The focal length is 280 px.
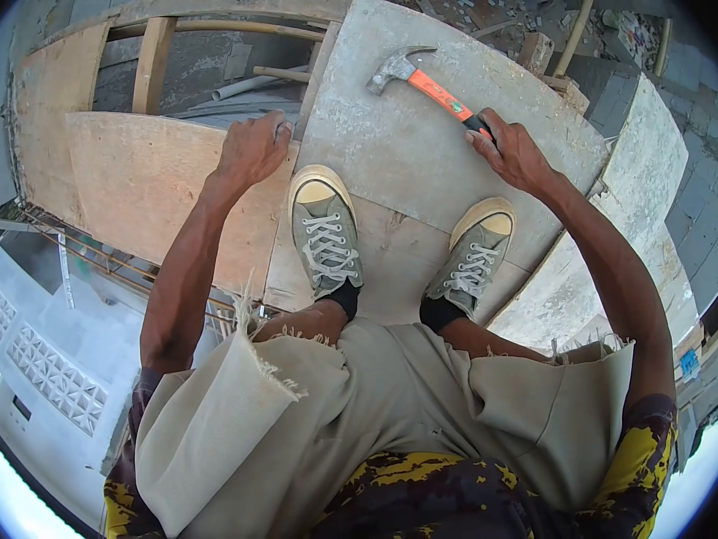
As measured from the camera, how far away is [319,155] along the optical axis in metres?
0.377

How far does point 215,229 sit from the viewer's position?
0.281 m

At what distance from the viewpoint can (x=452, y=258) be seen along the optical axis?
42.1cm

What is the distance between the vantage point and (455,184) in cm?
38.9

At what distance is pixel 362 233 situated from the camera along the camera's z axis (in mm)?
464

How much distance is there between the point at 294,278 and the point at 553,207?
1.517 feet

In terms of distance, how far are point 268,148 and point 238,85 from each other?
1.905 metres

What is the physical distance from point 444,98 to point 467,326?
30.9 cm

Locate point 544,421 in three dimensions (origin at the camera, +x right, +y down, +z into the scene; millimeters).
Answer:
(160, 127, 169)

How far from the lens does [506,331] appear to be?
0.555 meters

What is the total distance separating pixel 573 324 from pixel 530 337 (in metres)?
0.136

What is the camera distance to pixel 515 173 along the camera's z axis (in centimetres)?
28.8

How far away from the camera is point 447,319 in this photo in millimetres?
420

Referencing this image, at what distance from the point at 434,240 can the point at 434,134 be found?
0.182 metres

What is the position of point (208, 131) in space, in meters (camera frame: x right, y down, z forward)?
(-0.218, -0.205, 0.325)

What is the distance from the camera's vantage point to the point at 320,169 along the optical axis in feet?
1.175

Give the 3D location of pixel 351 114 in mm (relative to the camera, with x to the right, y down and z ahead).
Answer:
(-8, -211, 336)

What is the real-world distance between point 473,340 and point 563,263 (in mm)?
289
